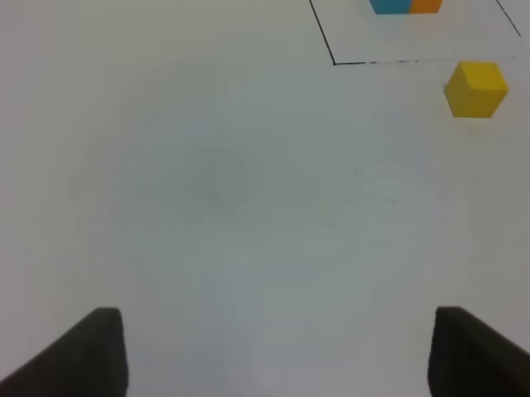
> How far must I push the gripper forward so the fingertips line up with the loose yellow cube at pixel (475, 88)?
Still 37.7 cm.
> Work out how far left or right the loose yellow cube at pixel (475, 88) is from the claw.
Roughly 19.3 cm to the right.
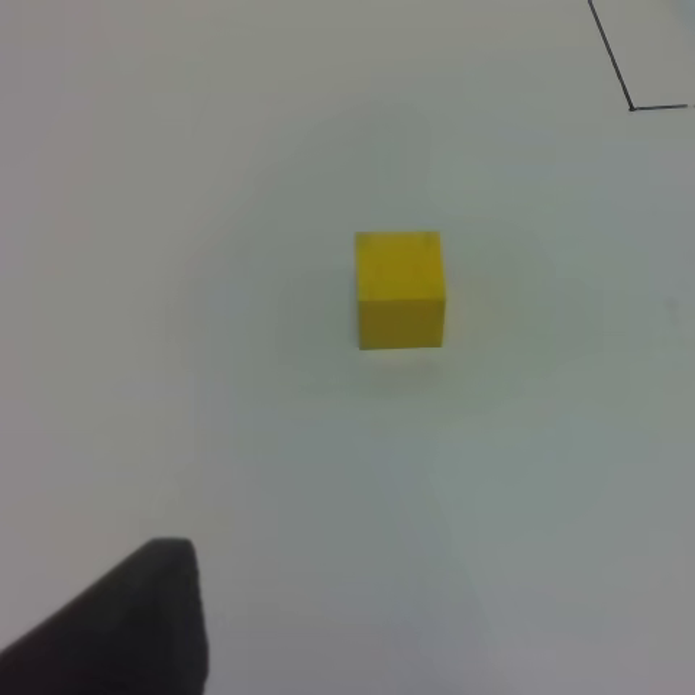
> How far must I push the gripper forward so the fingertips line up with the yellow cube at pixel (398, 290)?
Still 25.7 cm.
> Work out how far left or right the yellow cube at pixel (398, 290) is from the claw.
Roughly 3.3 cm to the left.
